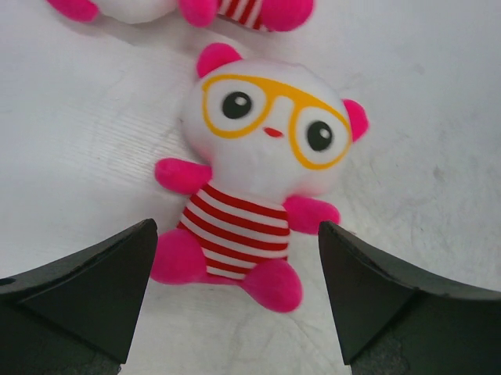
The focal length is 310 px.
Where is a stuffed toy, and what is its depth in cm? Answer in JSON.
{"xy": [274, 133], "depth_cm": 20.0}
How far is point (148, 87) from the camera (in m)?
0.258
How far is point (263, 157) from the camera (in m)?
0.199
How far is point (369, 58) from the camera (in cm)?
32.0
